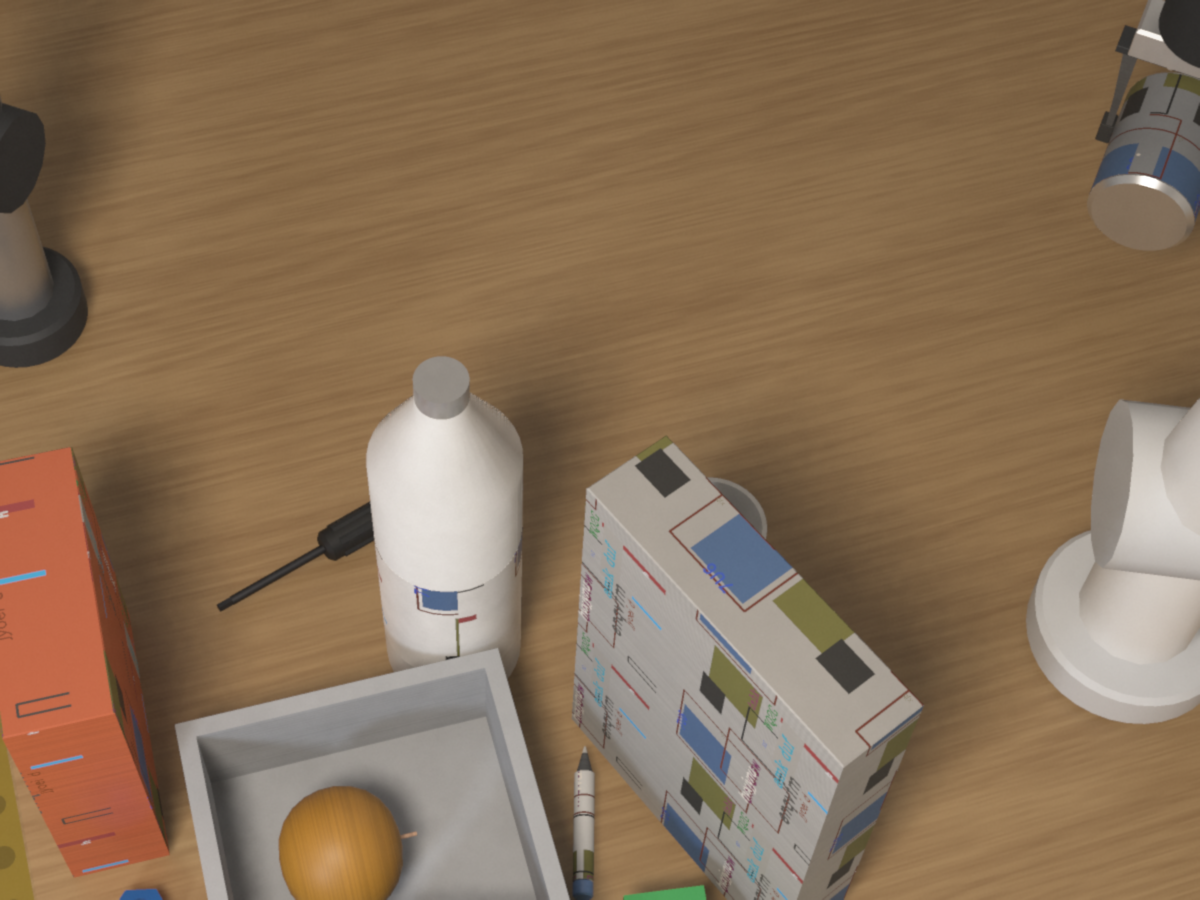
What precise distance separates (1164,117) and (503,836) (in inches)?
26.20

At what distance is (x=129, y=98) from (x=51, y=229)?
5.35 inches

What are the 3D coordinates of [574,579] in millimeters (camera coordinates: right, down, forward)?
(-17, 87, 1374)

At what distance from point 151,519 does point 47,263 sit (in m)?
0.199

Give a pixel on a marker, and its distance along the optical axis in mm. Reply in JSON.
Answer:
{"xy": [583, 830], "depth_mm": 1266}

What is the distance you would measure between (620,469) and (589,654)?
0.179m

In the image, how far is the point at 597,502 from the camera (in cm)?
107.1

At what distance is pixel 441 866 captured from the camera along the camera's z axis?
49.63 inches

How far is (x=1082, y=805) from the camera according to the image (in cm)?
130.2

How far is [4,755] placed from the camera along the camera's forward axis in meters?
2.171

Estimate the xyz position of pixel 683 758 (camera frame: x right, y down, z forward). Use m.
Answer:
(0.048, 0.178, 1.181)

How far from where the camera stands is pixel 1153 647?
1.297 m

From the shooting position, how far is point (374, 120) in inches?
62.18

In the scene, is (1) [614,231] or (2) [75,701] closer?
(2) [75,701]

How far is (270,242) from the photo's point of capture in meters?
1.513

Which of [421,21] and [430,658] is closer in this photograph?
[430,658]

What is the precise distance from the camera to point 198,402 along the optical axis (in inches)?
56.56

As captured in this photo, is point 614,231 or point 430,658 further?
point 614,231
